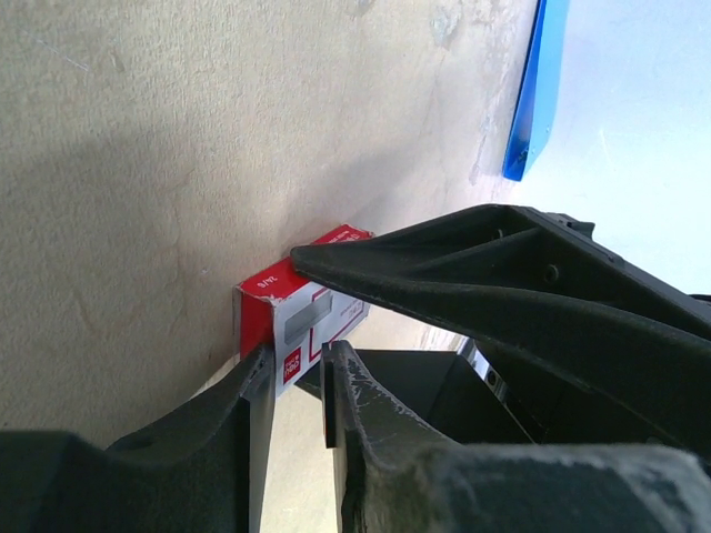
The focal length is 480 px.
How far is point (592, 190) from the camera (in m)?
0.663
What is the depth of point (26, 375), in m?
0.091
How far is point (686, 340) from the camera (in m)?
0.096
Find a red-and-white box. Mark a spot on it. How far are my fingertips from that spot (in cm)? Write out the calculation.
Where the fingertips would meet: at (305, 351), depth ~ 14.8 cm
Red-and-white box: at (298, 315), depth ~ 15.2 cm
Forward = object depth - fingertip depth = 15.2 - 14.8 = 0.4 cm
Right of the fingertips ~ -0.3 cm
Down from the fingertips ~ -1.1 cm
Straight-line distance = sqrt(forward**2 + right**2 + down**2) = sqrt(0.4**2 + (-0.3)**2 + (-1.1)**2) = 1.2 cm
